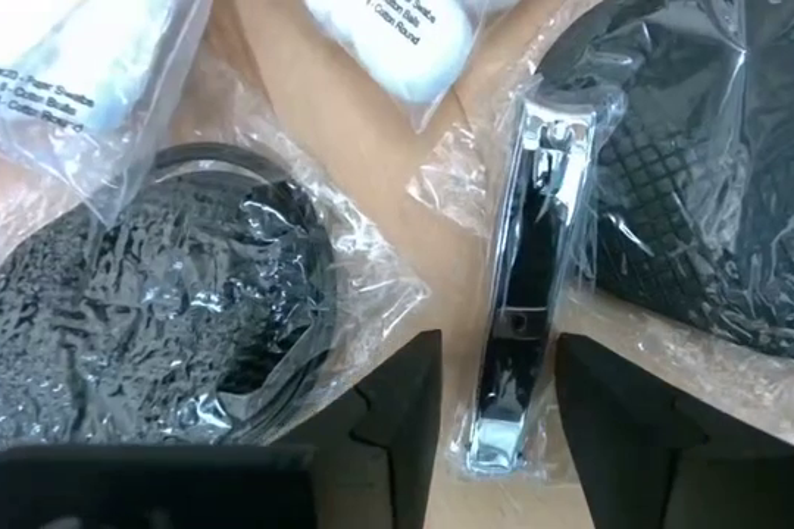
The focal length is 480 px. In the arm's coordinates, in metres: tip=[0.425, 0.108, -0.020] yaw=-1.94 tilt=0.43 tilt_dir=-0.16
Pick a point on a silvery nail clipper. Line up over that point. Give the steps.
Silvery nail clipper: pixel (516, 279)
Where the gripper would land: (500, 348)
Offset right in the image ≈ 0.003 m
Offset up in the image ≈ 0.015 m
Image right, in the arm's axes = (cos(yaw), sin(yaw)) = (cos(-1.94), sin(-1.94)) = (-0.361, -0.933)
Image up, in the arm's axes = (-sin(yaw), cos(yaw)) = (0.933, -0.361)
Move = offset right × image right + offset up × image up = 0.003 × (-0.361, -0.933) + 0.015 × (0.933, -0.361) = (0.013, -0.008) m
New position = tip + move = (0.425, 0.108) + (0.013, -0.008) = (0.438, 0.100) m
Distance to move = √(0.013² + (-0.008)²) = 0.015 m
Lined up before moving (within 0.02 m)? 0.015 < 0.02, so yes
